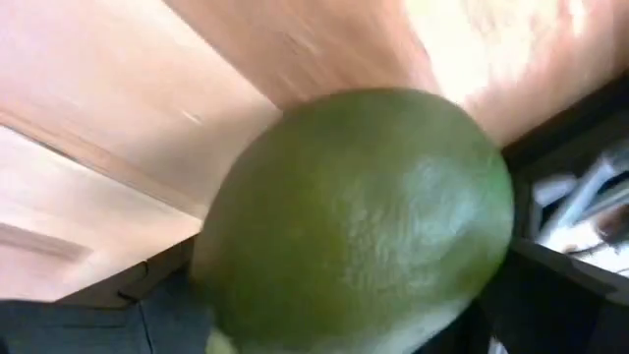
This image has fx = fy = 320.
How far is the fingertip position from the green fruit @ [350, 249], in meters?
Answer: 0.045 meters
